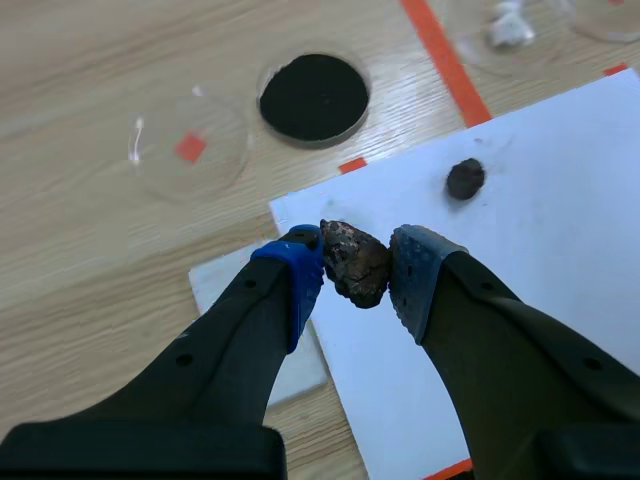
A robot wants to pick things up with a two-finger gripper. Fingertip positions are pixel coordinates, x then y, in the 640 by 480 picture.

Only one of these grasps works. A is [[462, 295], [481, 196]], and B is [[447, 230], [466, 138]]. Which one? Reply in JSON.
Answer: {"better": "B", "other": "finger_hits_object"}

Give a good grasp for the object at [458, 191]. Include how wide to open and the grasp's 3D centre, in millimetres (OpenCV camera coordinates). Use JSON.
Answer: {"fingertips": [[434, 166], [489, 201]], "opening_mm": 45, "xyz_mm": [97, -45, 277]}

